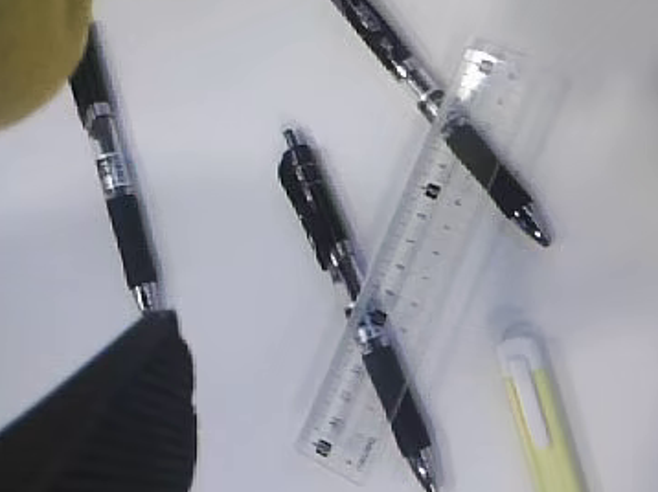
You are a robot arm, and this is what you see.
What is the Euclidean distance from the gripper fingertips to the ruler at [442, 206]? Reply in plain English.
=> My estimate: 218 millimeters.
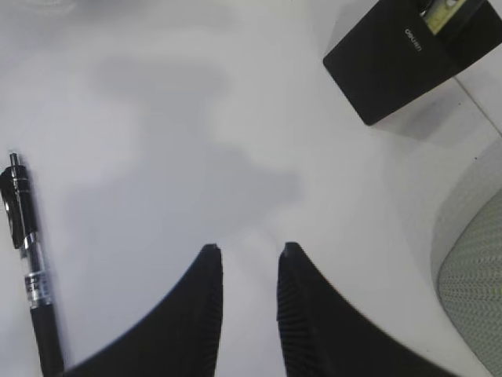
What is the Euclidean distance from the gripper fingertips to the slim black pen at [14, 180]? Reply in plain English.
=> My estimate: 182 millimeters.
